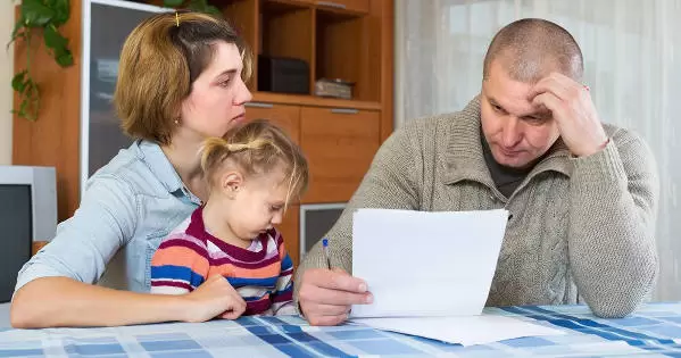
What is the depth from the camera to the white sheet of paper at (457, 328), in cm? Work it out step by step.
Edge pixels: (353, 320), (562, 332)
Real size parallel to the image plane: about 32.4 cm
Size in pixels = sqrt((562 - 353)^2 + (332 - 320)^2) = 209 px
Focal length: about 840 px
Depth = focal length * real size / size in pixels = 840 * 32.4 / 209 = 130.2 cm
